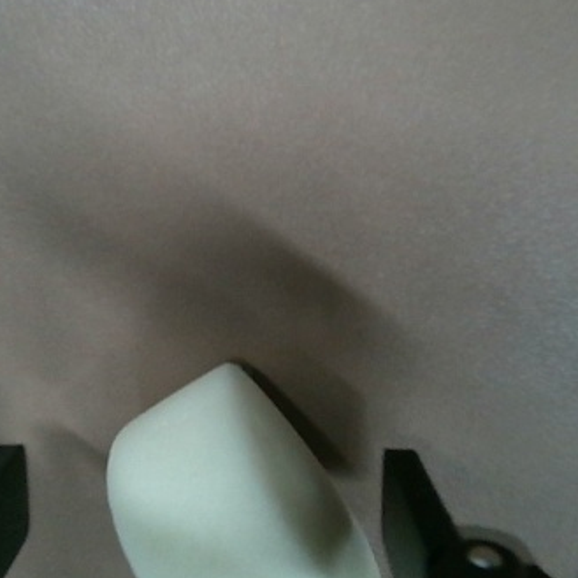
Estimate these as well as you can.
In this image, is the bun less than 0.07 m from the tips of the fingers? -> Yes.
